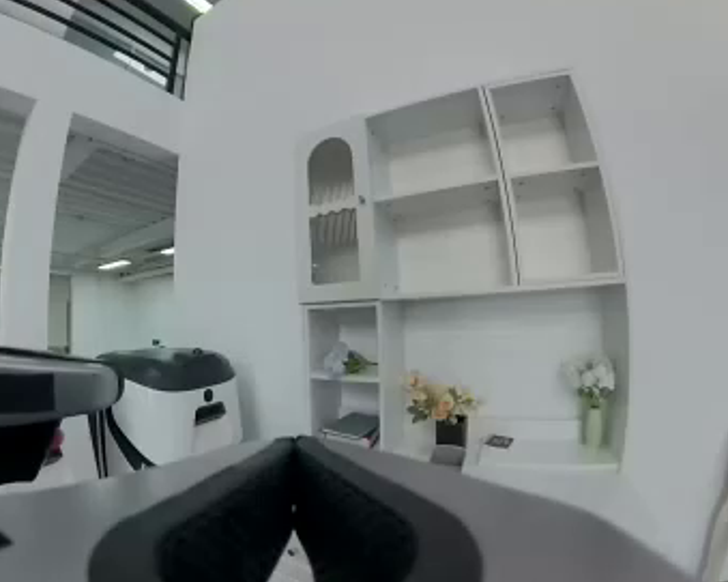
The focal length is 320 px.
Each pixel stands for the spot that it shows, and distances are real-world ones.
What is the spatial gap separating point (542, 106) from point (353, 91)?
0.826 meters

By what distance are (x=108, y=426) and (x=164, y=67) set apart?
105.39 inches

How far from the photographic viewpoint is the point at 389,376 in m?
1.076

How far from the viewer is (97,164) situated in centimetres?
201.1

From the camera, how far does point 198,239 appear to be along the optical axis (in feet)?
5.768

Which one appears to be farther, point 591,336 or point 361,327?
point 361,327

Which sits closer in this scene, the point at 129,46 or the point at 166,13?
the point at 129,46

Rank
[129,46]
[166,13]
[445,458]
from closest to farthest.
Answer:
[445,458], [129,46], [166,13]

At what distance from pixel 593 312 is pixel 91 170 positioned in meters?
3.453

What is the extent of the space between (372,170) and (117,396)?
1.075 metres

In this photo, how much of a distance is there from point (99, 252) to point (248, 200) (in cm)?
487.0

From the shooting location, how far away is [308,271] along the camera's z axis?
1.129 m

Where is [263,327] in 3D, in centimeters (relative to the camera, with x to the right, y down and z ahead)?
(-48.9, 18.2, 152.5)

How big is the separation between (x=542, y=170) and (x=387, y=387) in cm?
80.4

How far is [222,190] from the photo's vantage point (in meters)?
1.698

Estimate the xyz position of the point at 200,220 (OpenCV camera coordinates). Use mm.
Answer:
(-975, -433, 1762)

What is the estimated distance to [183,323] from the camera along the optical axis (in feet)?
5.833

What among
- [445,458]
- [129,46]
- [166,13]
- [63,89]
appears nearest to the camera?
[445,458]

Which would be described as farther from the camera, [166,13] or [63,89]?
[166,13]

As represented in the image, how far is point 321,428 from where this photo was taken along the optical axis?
1.148 metres

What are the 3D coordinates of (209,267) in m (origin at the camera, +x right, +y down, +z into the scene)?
(-0.878, -0.135, 1.707)

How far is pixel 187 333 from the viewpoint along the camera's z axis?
1.757 meters

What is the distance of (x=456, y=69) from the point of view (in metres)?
1.207
